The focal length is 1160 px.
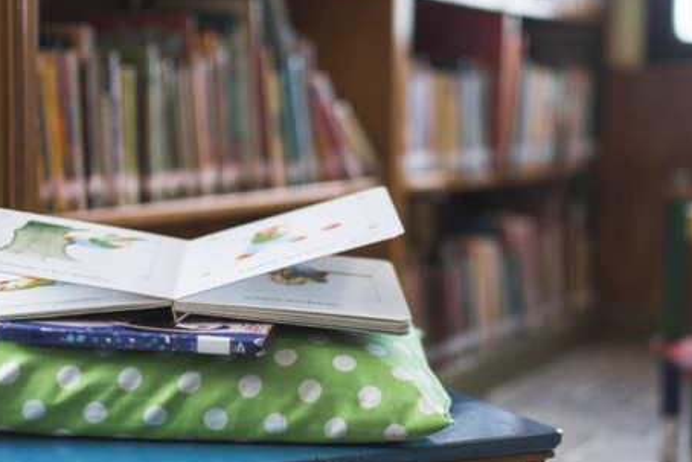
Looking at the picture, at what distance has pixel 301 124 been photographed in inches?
85.5

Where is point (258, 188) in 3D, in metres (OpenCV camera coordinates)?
(-0.16, -0.08, 2.10)

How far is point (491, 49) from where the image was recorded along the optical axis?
322 centimetres

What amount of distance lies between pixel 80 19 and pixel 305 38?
0.53 metres

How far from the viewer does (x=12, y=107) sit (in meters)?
1.46

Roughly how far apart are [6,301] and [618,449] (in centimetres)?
201

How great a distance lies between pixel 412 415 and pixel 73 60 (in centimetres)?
101

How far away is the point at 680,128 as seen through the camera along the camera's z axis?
3825mm

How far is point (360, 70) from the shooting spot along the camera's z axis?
2.48m

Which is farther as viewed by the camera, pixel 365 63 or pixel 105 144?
pixel 365 63

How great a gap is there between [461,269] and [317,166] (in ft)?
3.09

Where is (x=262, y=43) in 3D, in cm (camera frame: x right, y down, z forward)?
(-16, -35, 219)

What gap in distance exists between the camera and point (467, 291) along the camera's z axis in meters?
3.11

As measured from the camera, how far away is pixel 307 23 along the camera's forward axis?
8.29 ft

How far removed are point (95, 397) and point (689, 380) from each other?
2.74 meters

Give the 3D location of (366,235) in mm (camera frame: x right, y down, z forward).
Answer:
(17, 4, 931)

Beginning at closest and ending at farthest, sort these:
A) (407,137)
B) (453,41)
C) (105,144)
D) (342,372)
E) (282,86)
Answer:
(342,372) < (105,144) < (282,86) < (407,137) < (453,41)

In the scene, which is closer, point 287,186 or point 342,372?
point 342,372

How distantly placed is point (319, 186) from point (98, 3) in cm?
55

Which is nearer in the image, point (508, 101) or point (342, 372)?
point (342, 372)

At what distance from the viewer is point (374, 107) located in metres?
2.46

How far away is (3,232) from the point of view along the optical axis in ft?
3.24

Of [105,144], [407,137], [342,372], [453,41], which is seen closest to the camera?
[342,372]
